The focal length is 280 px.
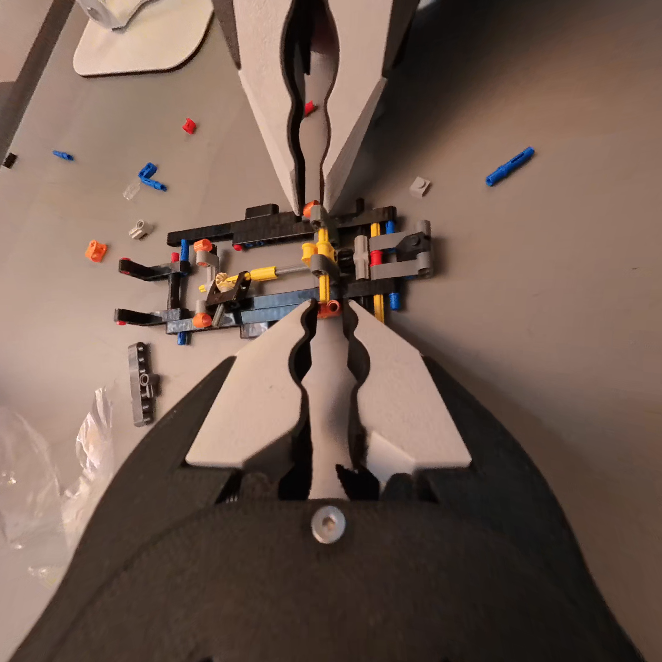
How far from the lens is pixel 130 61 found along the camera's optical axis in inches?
9.95

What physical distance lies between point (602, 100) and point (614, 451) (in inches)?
6.47

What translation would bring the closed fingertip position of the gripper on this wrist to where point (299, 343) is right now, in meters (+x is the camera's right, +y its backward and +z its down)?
(-0.012, 0.051, 0.020)

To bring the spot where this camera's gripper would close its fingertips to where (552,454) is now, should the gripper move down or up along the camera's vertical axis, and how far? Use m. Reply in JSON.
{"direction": "down", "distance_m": 0.068}

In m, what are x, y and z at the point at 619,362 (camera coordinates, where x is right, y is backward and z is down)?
(0.121, -0.117, 0.013)

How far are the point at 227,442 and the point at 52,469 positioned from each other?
0.225m

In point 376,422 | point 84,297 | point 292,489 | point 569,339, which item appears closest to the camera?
point 376,422

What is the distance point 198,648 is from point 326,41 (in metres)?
0.237

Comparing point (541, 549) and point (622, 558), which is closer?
point (541, 549)

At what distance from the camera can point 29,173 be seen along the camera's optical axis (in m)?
0.275

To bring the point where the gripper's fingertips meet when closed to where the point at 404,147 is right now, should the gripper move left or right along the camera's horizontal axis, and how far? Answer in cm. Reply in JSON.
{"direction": "right", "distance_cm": 4.3}

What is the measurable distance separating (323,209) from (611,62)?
0.526 feet

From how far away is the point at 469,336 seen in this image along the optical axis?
135 mm

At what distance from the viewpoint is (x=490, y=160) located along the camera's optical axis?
14.7 centimetres

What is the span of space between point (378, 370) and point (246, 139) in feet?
0.665

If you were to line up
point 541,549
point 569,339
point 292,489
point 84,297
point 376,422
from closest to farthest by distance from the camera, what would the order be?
point 541,549
point 376,422
point 569,339
point 292,489
point 84,297

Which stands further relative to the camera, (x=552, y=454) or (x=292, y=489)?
(x=292, y=489)

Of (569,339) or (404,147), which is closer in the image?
(569,339)

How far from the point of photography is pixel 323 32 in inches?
5.91

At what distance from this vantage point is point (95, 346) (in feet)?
0.676

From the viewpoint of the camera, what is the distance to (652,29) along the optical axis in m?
0.135

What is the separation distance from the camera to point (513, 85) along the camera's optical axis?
150 mm

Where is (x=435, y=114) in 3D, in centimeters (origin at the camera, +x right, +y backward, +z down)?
(6.1, -16.1, -12.6)

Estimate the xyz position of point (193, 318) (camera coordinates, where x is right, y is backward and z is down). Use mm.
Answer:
(-83, -167, -8)

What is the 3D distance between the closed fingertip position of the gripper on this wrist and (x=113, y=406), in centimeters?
16.8

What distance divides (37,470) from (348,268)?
262 millimetres

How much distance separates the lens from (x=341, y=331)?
0.506ft
